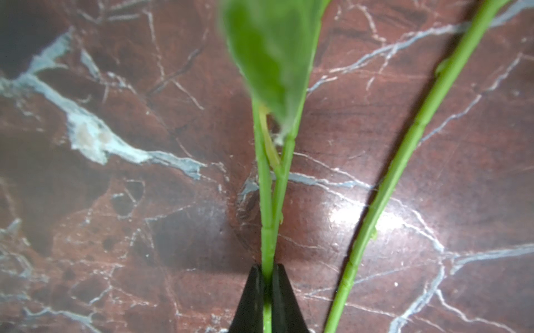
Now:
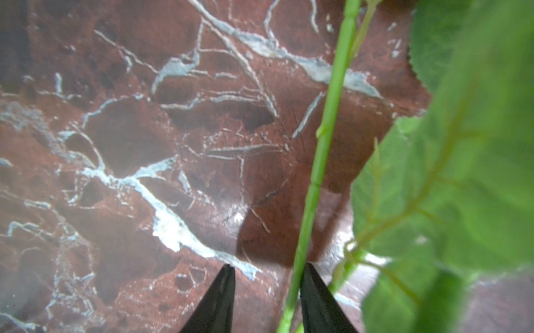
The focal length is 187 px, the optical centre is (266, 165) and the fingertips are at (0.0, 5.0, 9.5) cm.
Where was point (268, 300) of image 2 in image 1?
[221, 202]
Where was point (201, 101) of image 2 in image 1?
out of view
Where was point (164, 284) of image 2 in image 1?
[102, 212]
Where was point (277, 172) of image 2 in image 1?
[194, 21]
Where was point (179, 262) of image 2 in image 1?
[111, 178]
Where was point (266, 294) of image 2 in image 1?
[218, 194]
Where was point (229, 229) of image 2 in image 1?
[156, 116]
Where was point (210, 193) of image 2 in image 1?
[123, 72]
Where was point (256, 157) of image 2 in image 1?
[164, 6]
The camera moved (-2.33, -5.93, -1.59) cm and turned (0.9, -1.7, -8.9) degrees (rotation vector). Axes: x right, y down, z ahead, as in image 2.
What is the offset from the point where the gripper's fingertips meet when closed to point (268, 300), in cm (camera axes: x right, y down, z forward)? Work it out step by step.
In image 1: (221, 202)
Lens distortion: small
Corrected for the turn = (221, 202) rotated by (-0.9, 1.7, 8.9) degrees = (221, 198)
Shift in y = 198 - 300 = -102 px
Pixels from centre = 198 - 165 = 33 px
Depth = (focal length · move down - pixels from centre · move ahead) / shift = (187 · (-5.93) - 33 · (-1.59)) / (-102) = (-1108.91 - (-52.47)) / (-102) = -1056.44 / (-102) = 10.4 cm
Right of the camera ≈ 0.1 cm
Down from the camera ≈ 7.0 cm
From the fingertips = (right, down, depth) - fingertips = (0.1, 7.0, 10.4) - (0.0, 5.0, 9.5) = (0.1, 2.0, 0.9) cm
Is that point where the fingertips would close? no
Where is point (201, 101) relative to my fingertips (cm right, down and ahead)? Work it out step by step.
In image 1: out of view, so can't triangulate
Estimated depth ≈ 8.9 cm
Right of the camera ≈ -3.1 cm
Down from the camera ≈ -2.8 cm
From the fingertips = (right, down, depth) - fingertips = (-3.1, -2.8, 8.9) - (0.0, 5.0, 9.5) = (-3.1, -7.8, -0.6) cm
Is that point where the fingertips would close? no
